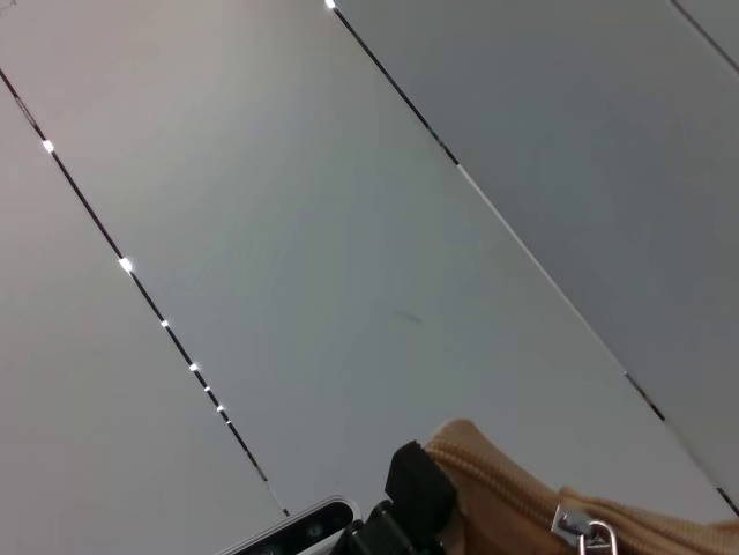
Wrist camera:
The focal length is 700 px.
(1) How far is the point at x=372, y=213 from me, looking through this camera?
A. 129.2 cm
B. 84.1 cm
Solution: B
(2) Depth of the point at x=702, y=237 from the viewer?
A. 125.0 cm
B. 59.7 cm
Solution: B
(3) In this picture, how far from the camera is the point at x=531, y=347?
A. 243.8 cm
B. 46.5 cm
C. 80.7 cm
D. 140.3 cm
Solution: C
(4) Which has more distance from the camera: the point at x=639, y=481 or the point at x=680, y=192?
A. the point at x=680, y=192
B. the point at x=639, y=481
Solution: B
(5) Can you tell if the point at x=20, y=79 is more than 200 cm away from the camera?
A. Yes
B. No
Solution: B
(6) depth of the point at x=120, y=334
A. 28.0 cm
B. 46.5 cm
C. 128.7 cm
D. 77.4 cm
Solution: D
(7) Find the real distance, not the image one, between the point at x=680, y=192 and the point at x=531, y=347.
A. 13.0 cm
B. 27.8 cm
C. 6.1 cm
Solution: B
